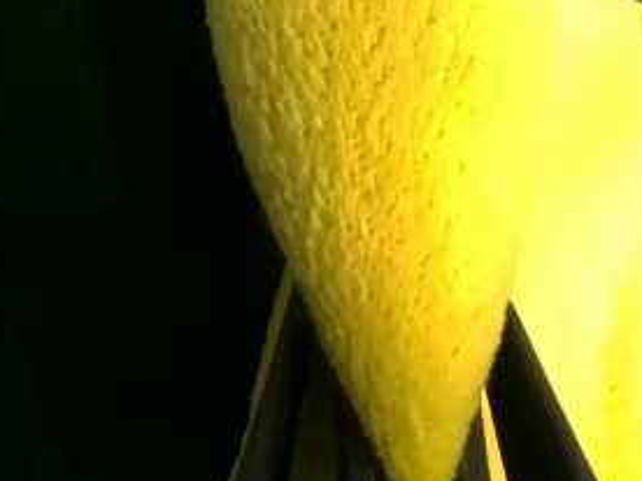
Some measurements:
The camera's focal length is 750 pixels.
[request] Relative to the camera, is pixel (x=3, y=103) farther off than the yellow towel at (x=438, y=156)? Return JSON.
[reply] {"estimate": true}
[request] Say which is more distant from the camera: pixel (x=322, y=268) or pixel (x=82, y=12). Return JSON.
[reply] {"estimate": "pixel (x=82, y=12)"}
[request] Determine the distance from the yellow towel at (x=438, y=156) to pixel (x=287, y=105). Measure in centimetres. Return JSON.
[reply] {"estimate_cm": 1.6}
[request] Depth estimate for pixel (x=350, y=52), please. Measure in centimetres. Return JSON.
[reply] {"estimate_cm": 7.7}
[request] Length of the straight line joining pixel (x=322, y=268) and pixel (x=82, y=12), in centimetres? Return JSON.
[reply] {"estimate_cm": 7.9}
